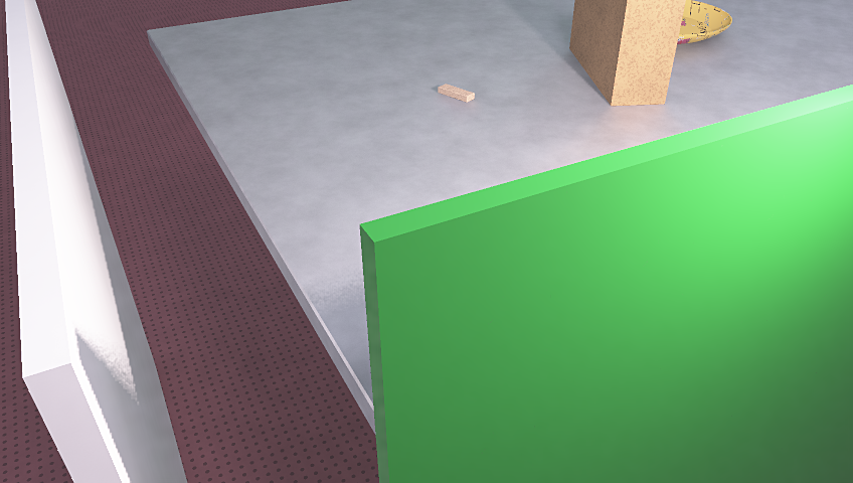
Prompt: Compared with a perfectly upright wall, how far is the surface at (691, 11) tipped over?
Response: around 55°

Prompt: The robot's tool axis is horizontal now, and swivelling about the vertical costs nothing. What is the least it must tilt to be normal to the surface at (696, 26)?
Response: around 90°

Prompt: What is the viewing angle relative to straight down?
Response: around 55°

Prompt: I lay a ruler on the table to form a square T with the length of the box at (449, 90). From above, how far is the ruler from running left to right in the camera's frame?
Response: around 48°

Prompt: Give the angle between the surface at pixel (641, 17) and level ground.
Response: around 90°

